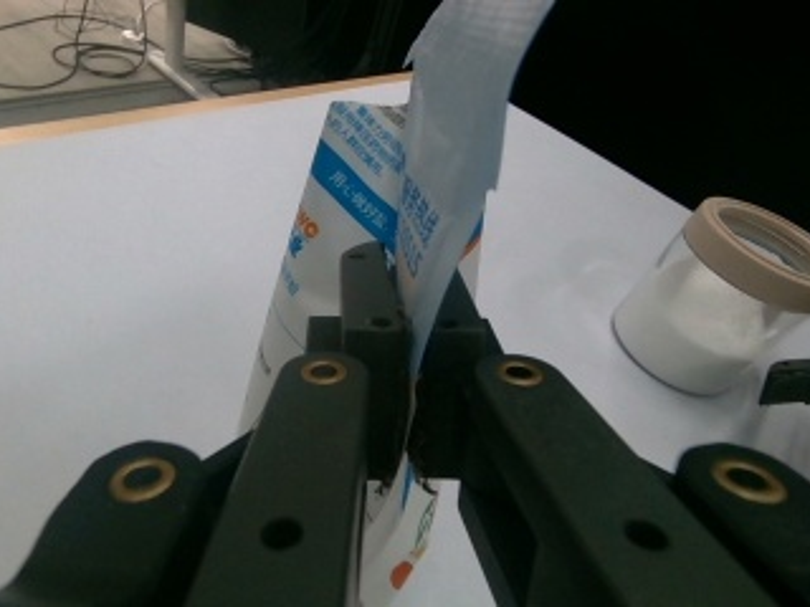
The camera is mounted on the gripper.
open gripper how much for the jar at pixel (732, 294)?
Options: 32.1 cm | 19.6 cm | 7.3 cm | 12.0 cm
7.3 cm
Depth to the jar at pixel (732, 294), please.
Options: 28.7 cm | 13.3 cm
28.7 cm
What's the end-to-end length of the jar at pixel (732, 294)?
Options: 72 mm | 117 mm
117 mm
